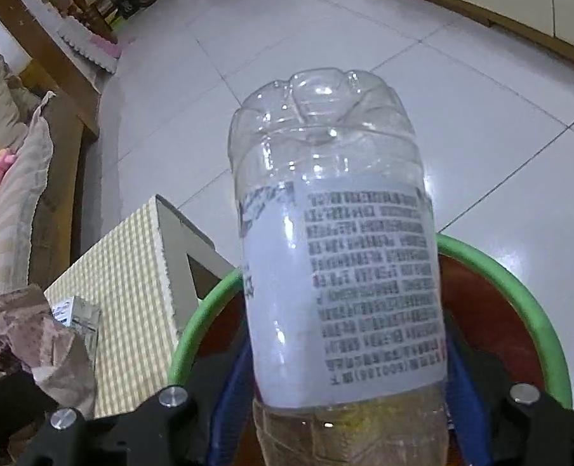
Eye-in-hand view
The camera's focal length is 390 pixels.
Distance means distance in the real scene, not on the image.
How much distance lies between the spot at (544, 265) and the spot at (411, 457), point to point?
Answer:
Roughly 66.6 cm.
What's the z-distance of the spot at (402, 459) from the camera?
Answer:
Roughly 9.5 cm.
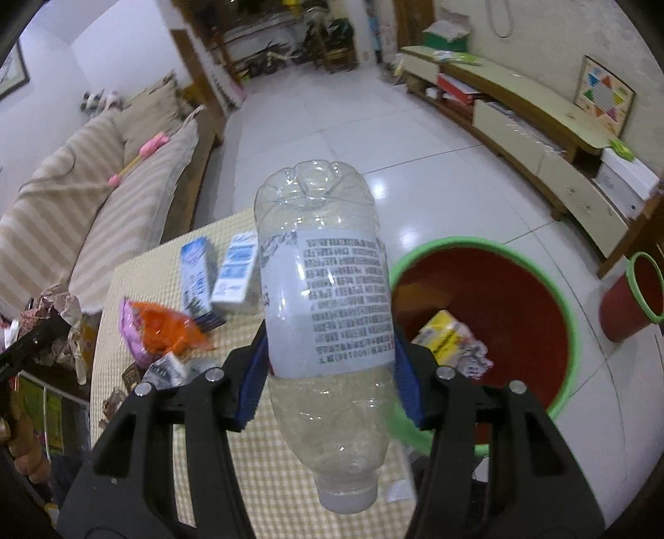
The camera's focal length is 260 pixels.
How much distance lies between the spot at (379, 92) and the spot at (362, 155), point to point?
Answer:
Roughly 102.3 cm.
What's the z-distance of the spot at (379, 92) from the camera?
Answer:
Roughly 175.5 cm.
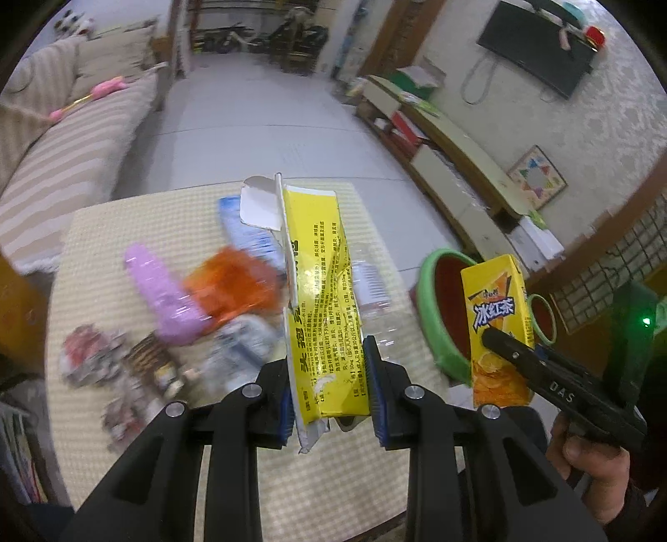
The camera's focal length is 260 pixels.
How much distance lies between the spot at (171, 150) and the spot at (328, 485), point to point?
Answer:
Roughly 149.3 cm.
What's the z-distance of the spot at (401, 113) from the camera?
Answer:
Roughly 138.8 cm.
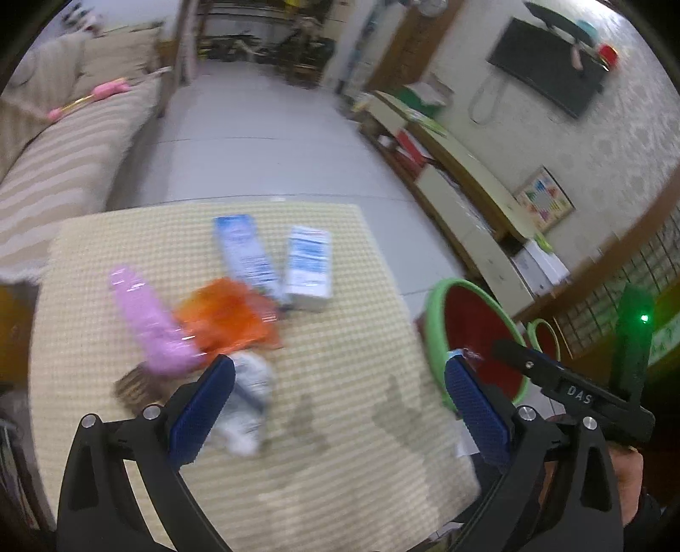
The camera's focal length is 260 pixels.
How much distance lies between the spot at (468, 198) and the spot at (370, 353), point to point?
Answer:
Roughly 123.7 cm.
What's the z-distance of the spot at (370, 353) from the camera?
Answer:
Roughly 32.4 cm.
